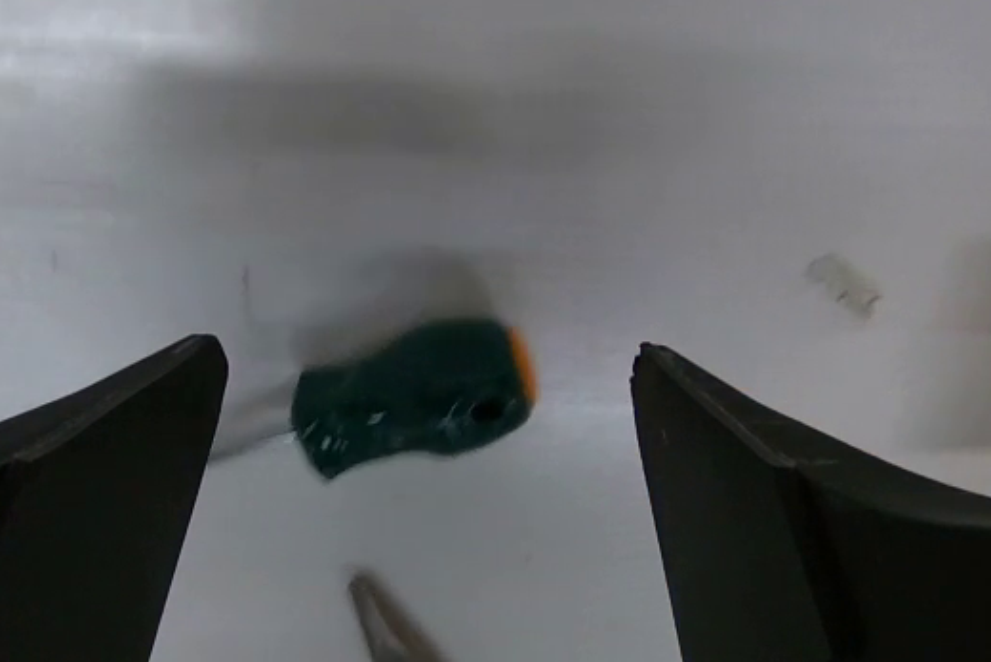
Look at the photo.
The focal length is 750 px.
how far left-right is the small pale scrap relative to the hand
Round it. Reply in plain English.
I need to move sideways to line up with the small pale scrap, and the move is 13 centimetres to the right.
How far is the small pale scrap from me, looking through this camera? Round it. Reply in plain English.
The small pale scrap has a depth from the camera of 23 centimetres.
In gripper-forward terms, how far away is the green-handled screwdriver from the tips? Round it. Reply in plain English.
The forward distance from the fingertips along the approach axis to the green-handled screwdriver is 1 centimetre.
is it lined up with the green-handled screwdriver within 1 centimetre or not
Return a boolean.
false
